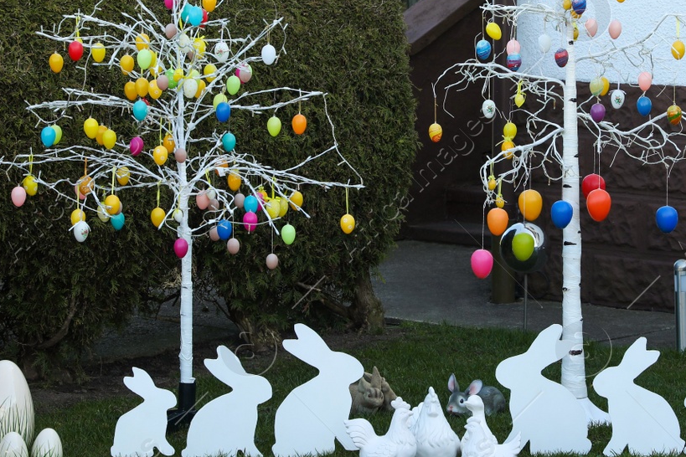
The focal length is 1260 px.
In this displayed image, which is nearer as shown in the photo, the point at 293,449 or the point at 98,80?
the point at 293,449

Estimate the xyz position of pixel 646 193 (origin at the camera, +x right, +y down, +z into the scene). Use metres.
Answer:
(1.86, -0.21, 7.66)

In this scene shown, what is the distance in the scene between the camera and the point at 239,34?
20.9 ft

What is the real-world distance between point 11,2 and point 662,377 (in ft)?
11.5

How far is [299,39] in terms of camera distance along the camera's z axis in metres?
6.64

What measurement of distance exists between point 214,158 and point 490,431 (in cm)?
161

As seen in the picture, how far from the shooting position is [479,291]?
8435mm

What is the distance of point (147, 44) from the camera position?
16.0ft

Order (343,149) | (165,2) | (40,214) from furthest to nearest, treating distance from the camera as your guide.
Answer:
1. (343,149)
2. (40,214)
3. (165,2)

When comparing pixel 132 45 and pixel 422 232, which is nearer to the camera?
pixel 132 45

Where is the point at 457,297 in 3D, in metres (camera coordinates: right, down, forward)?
(0.76, 0.45, 8.28)

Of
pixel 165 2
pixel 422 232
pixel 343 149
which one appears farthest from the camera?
pixel 422 232

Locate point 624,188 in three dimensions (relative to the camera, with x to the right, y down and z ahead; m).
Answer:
(1.75, -0.25, 7.74)

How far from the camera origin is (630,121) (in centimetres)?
763

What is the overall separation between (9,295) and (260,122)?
1514 millimetres

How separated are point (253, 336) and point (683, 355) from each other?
2.32 meters

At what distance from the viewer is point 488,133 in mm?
10355

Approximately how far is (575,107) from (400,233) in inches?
202

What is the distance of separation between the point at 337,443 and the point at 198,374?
5.37 ft

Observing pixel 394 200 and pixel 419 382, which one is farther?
pixel 394 200

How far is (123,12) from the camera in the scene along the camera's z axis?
582 cm

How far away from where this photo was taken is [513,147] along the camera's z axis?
4.98 m

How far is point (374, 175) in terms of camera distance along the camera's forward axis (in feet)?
23.2
